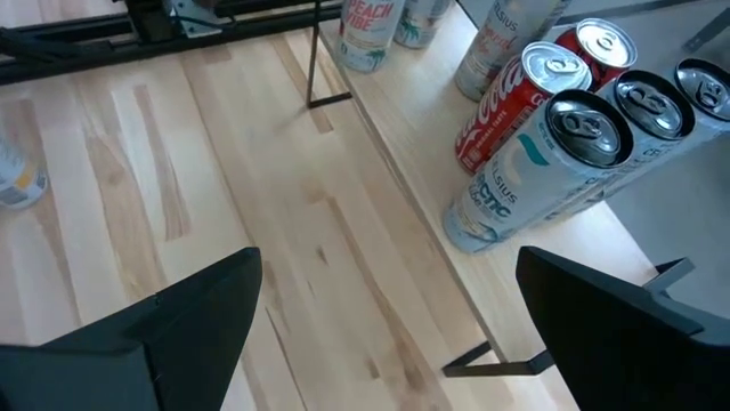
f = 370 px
In the gripper's frame, what is the left/right and up/down move toward the pale can at <368, 21>?
Answer:
0.005 meters left, 0.093 meters up
Break down the path from the hand to the tall silver printed can at <568, 147> into its three gripper-frame parts.
Answer:
0.102 meters right, 0.013 meters up, 0.104 meters forward
My fingers need to get to the red Coca-Cola can at <556, 72>. Left or right, up or down, forward or back, by how much each?
Answer:
0.130 meters right, 0.051 meters up, 0.189 meters forward
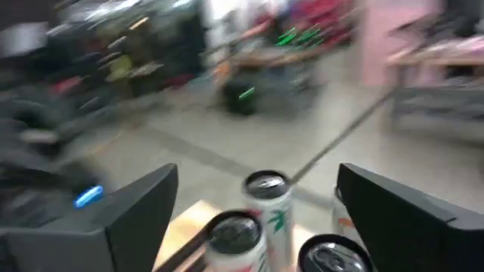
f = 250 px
In the gripper's frame, what is the left/right and up/down move toward the tall silver printed can at <236, 246>?
Answer:
0.014 meters left, 0.110 meters down
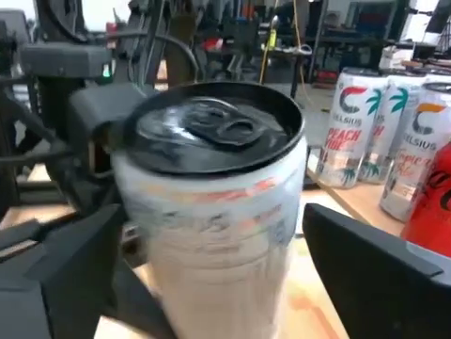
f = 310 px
In the gripper's frame, what is the left/right and up/down move toward the red can at <450, 222>?
Answer:
0.216 meters right, 0.082 meters down
